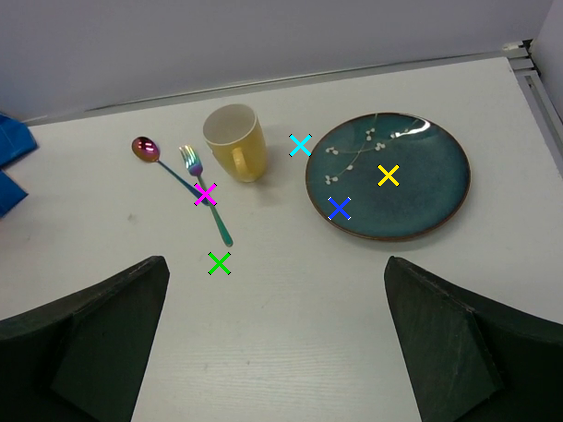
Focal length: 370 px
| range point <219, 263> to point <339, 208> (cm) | 18 |
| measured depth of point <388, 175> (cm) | 51 |
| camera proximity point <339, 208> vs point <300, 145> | point <339, 208> |
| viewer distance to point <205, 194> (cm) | 57 |
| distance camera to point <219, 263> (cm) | 50 |
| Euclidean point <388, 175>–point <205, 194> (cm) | 28 |
